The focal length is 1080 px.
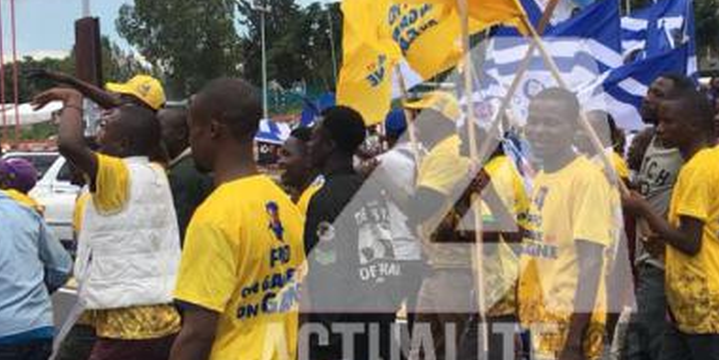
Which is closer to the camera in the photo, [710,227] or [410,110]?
[710,227]

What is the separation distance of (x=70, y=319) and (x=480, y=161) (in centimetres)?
203

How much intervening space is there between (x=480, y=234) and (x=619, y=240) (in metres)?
0.64

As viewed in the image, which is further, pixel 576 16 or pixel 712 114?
pixel 576 16

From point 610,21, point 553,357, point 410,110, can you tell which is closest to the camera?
point 553,357

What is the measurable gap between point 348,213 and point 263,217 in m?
1.32

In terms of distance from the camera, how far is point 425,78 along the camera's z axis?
5.51m

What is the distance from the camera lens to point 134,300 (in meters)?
4.48

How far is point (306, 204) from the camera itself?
187 inches

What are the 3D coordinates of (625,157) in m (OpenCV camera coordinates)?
(2.47, -0.21, 9.87)

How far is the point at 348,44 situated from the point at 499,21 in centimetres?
134

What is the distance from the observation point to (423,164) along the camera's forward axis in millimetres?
5028

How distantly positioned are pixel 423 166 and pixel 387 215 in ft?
1.29

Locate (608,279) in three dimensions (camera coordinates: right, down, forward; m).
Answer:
(0.99, 0.40, 4.24)

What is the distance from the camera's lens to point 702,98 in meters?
4.58

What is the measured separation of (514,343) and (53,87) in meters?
2.44

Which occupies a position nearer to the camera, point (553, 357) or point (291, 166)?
point (553, 357)

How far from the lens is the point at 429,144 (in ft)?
17.1

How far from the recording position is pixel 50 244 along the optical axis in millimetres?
5632

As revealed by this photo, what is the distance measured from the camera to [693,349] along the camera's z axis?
461cm

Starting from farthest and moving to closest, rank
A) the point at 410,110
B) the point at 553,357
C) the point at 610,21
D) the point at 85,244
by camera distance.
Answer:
the point at 610,21, the point at 410,110, the point at 85,244, the point at 553,357

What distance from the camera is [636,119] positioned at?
1091 centimetres

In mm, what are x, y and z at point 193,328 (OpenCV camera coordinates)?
(-472, 427, 3143)
